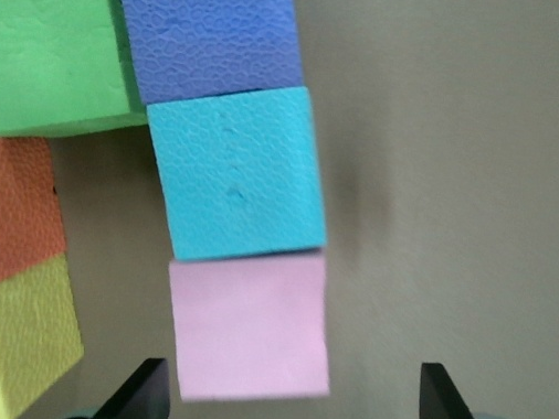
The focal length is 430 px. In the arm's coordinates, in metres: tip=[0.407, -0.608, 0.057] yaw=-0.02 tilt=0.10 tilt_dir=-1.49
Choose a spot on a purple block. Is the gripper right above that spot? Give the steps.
Purple block: pixel (207, 22)
Going straight down, the gripper lands at: (295, 384)
Offset right in the picture: about -0.027 m
Offset up in the picture: about 0.133 m
Picture right, in the arm's axes = (cos(yaw), sin(yaw)) = (cos(-0.02), sin(-0.02)) = (1.000, -0.020)
Picture up, in the arm's axes = (-sin(yaw), cos(yaw)) = (0.020, 1.000)
Move = offset right * picture right + offset up * picture up = -0.027 * (1.000, -0.020) + 0.133 * (0.020, 1.000) = (-0.024, 0.134) m
Target = tip + move = (0.407, -0.608) + (-0.024, 0.134) = (0.383, -0.474) m
Distance to move = sqrt((-0.024)^2 + 0.134^2) = 0.136 m
Lined up (within 0.02 m)? 0.136 >= 0.02, so no
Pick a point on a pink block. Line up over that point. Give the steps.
Pink block: pixel (249, 328)
Going straight down, the gripper lands at: (295, 384)
Offset right in the picture: about -0.016 m
Offset up in the picture: about 0.024 m
Picture right, in the arm's axes = (cos(yaw), sin(yaw)) = (cos(-0.02), sin(-0.02)) = (1.000, -0.020)
Picture up, in the arm's axes = (-sin(yaw), cos(yaw)) = (0.020, 1.000)
Move = offset right * picture right + offset up * picture up = -0.016 * (1.000, -0.020) + 0.024 * (0.020, 1.000) = (-0.016, 0.024) m
Target = tip + move = (0.407, -0.608) + (-0.016, 0.024) = (0.391, -0.584) m
Distance to move = sqrt((-0.016)^2 + 0.024^2) = 0.029 m
Lined up before moving (within 0.02 m)? 0.029 >= 0.02, so no
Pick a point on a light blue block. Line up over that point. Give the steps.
Light blue block: pixel (240, 171)
Going straight down, the gripper lands at: (295, 384)
Offset right in the picture: about -0.018 m
Offset up in the picture: about 0.082 m
Picture right, in the arm's axes = (cos(yaw), sin(yaw)) = (cos(-0.02), sin(-0.02)) = (1.000, -0.020)
Picture up, in the arm's axes = (-sin(yaw), cos(yaw)) = (0.020, 1.000)
Move = offset right * picture right + offset up * picture up = -0.018 * (1.000, -0.020) + 0.082 * (0.020, 1.000) = (-0.016, 0.082) m
Target = tip + move = (0.407, -0.608) + (-0.016, 0.082) = (0.391, -0.526) m
Distance to move = sqrt((-0.016)^2 + 0.082^2) = 0.084 m
Lined up before moving (within 0.02 m)? 0.084 >= 0.02, so no
